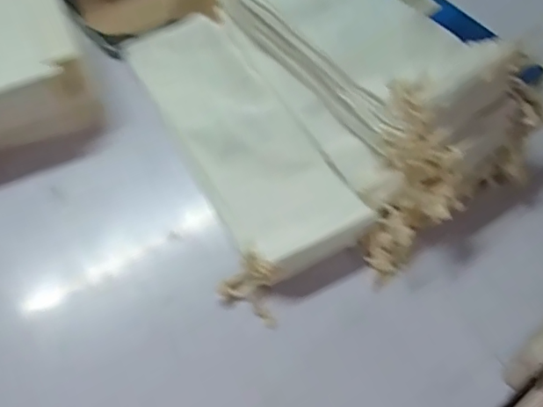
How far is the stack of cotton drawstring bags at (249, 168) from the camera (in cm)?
47.6
